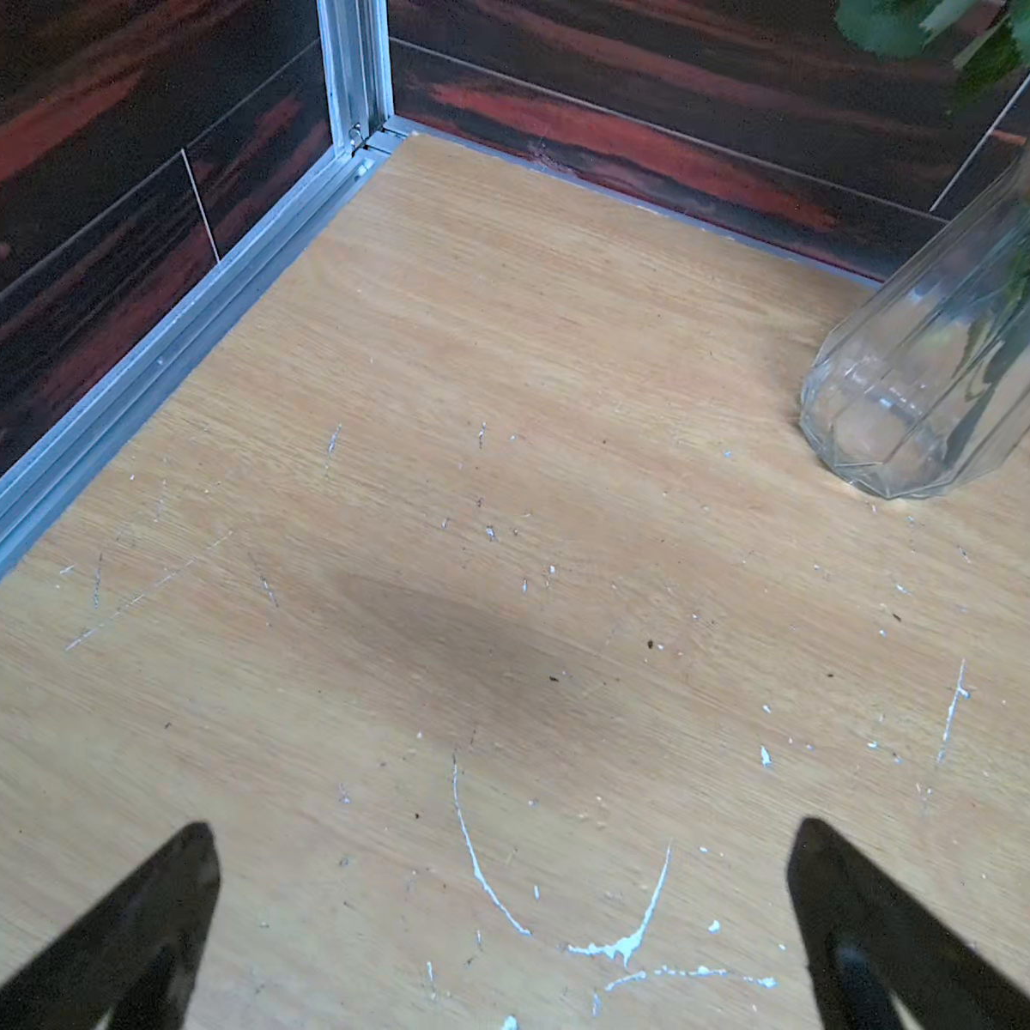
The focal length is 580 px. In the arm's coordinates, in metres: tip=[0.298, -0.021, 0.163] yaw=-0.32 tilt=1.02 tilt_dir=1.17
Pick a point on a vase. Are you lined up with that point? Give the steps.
Vase: at (1024, 287)
Where the gripper would land if lowered vertically: (445, 875)
Error right in the picture ≈ 0.223 m
Error up in the picture ≈ 0.193 m
Picture right, in the arm's axes = (cos(yaw), sin(yaw)) = (cos(-0.32), sin(-0.32)) = (0.949, -0.315)
Picture up, in the arm's axes = (-sin(yaw), cos(yaw)) = (0.315, 0.949)
Move = error right * picture right + error up * picture up = 0.223 * (0.949, -0.315) + 0.193 * (0.315, 0.949) = (0.272, 0.113) m
Goal = tip + move = (0.298, -0.021) + (0.272, 0.113) = (0.570, 0.092) m
Length of the move = sqrt(0.272^2 + 0.113^2) = 0.295 m
Lined up (within 0.02 m)? 0.295 >= 0.02, so no
